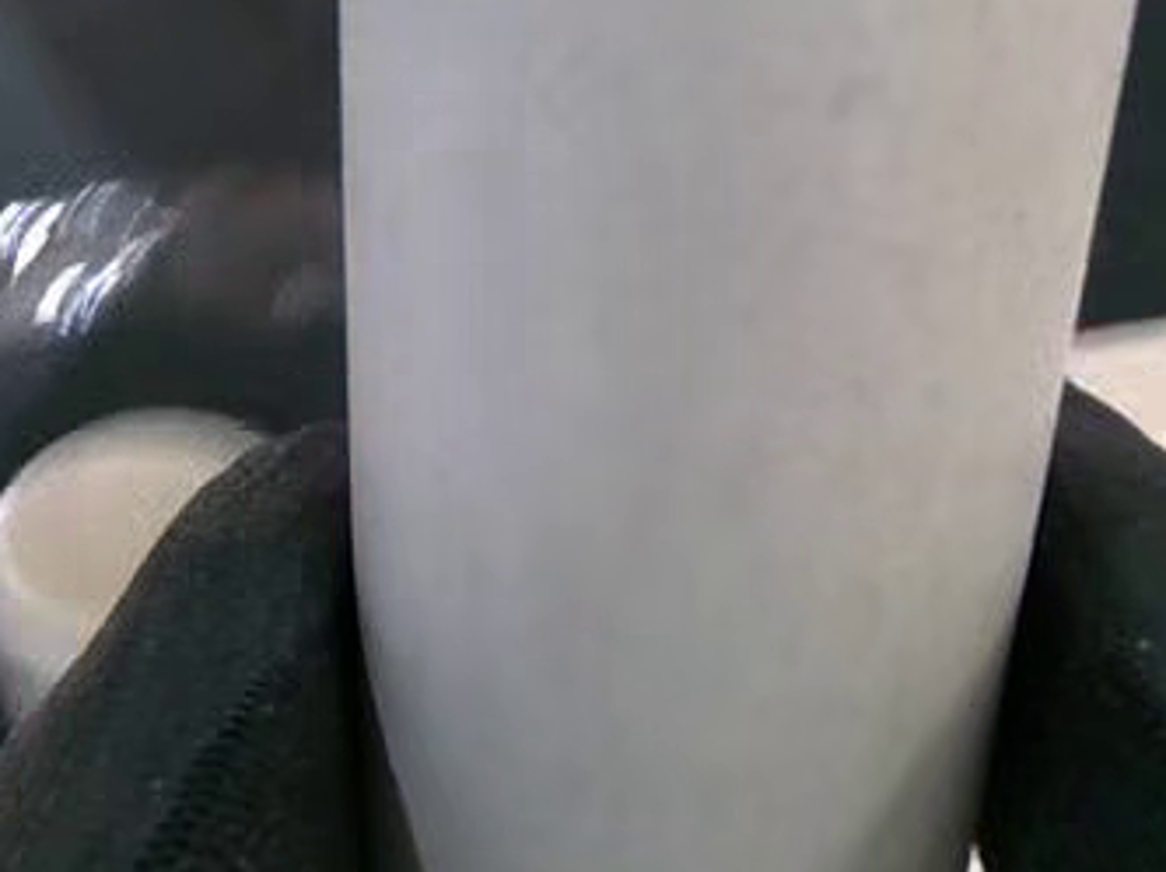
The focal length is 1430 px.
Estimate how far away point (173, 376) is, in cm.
34.7
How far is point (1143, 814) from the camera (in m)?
0.062
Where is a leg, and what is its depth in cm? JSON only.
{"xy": [719, 180], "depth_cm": 5.6}
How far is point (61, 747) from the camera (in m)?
0.063
